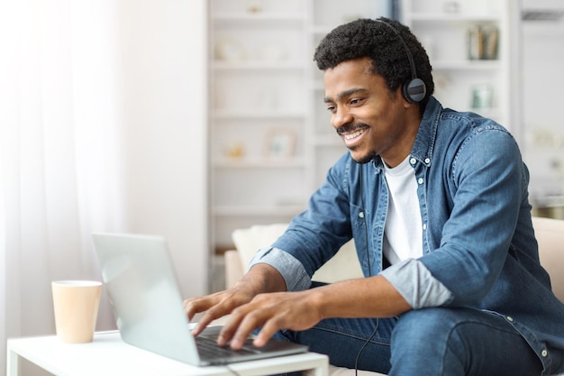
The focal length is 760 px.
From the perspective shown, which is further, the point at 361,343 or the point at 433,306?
the point at 361,343

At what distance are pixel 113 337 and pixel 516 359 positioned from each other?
0.70m

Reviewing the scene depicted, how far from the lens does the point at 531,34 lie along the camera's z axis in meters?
4.30

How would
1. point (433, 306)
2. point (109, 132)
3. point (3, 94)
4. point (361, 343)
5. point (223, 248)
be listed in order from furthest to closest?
1. point (223, 248)
2. point (109, 132)
3. point (3, 94)
4. point (361, 343)
5. point (433, 306)

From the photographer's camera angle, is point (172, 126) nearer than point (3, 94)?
No

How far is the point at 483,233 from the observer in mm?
1257

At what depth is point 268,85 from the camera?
408cm

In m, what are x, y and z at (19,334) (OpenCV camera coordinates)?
(-0.76, 0.43, 2.19)

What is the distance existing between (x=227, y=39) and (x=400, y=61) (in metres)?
2.59

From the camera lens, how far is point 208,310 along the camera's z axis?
1.25m

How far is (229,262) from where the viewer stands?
243 cm

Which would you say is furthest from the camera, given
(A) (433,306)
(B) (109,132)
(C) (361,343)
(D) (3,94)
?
(B) (109,132)

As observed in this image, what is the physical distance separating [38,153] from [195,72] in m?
0.91

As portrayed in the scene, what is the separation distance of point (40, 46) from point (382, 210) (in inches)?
51.5

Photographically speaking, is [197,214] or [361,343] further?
[197,214]

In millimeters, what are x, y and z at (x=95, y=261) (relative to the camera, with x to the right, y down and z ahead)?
(-638, 250, 2590)

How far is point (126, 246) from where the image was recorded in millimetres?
1152

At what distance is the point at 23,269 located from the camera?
229cm

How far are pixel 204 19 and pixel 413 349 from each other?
2.15 m

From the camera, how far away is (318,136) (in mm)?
3963

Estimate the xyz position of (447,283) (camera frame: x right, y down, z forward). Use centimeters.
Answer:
(26, 15, 120)

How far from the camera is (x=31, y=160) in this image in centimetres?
226

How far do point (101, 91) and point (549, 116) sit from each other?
107 inches
